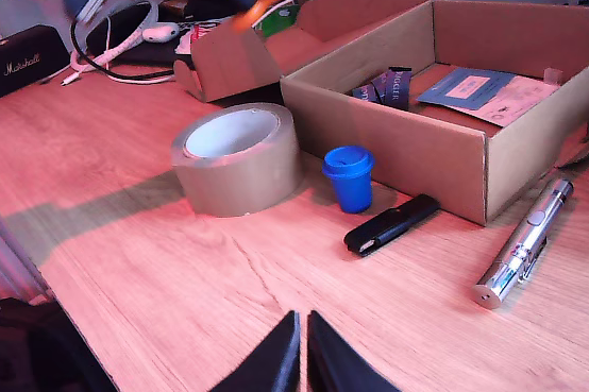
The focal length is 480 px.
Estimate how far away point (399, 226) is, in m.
0.324
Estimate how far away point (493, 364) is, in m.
0.240
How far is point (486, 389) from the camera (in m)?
0.231
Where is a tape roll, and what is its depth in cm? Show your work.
Location: (237, 157)
Edges: (175, 172), (297, 148)
Size in pixels = √((297 − 175)² + (172 − 148)²) = 124 px
Real size ≈ 10.1 cm
Distance from the camera = focal length × real size ÷ size in pixels = 480 × 10.1 ÷ 124 = 39.1 cm
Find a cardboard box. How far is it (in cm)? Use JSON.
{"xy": [475, 166], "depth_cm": 29.1}
